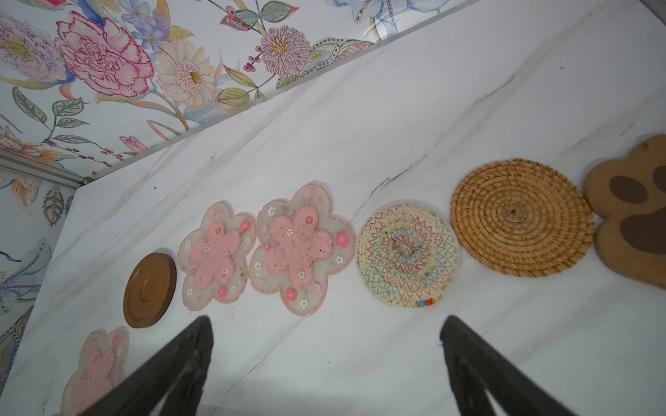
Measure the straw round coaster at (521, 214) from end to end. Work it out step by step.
Real size ≈ 10.6 cm
Endpoints: (522, 159), (522, 276)
Apparent size = 276 - 159 = 117 px
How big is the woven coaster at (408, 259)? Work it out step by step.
Real size ≈ 10.3 cm
Endpoints: (381, 300), (430, 211)
Apparent size = √((430 - 381)² + (300 - 211)²) = 102 px
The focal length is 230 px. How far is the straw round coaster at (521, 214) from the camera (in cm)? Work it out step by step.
Depth = focal length · real size / apparent size = 230 · 10.6 / 117 = 20.8 cm
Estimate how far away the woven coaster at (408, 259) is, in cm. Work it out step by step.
Depth = focal length · real size / apparent size = 230 · 10.3 / 102 = 23.2 cm
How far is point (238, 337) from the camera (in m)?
0.299
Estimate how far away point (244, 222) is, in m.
0.355
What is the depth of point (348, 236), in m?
0.283
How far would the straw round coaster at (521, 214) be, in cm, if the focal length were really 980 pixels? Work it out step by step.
Depth = focal length · real size / apparent size = 980 · 10.6 / 117 = 88.8 cm
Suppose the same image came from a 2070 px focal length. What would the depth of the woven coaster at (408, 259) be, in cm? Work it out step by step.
Depth = focal length · real size / apparent size = 2070 · 10.3 / 102 = 209.0 cm
